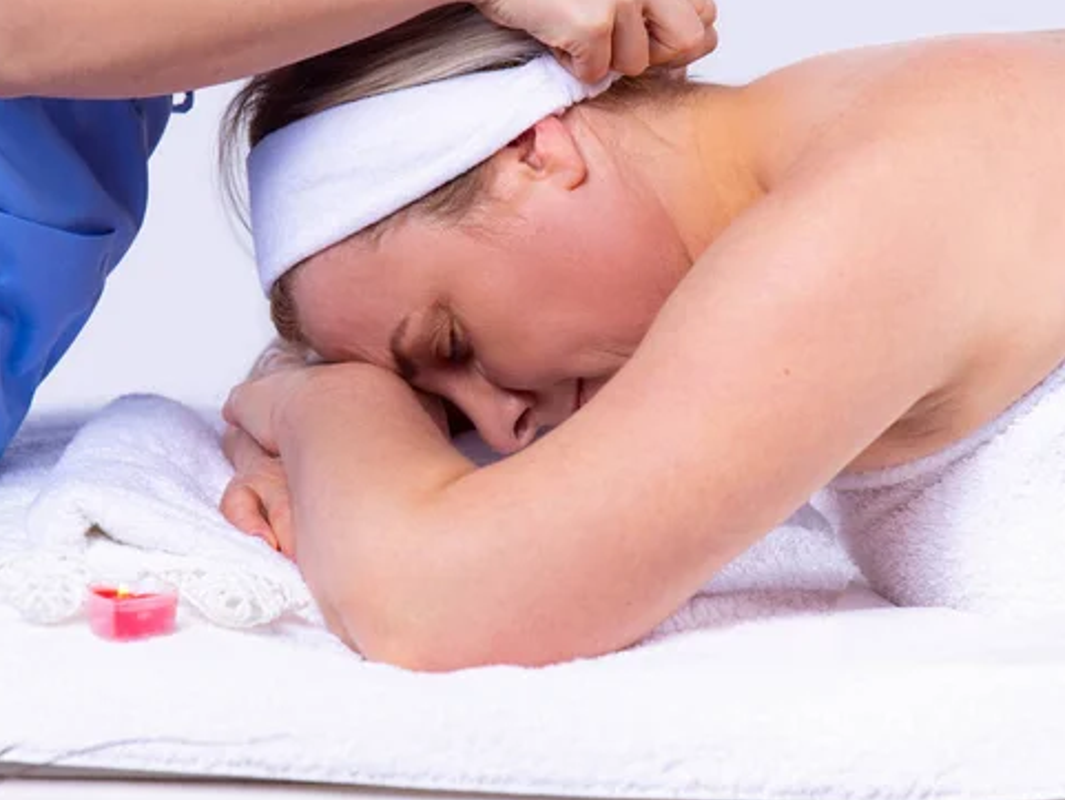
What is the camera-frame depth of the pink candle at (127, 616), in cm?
176.8
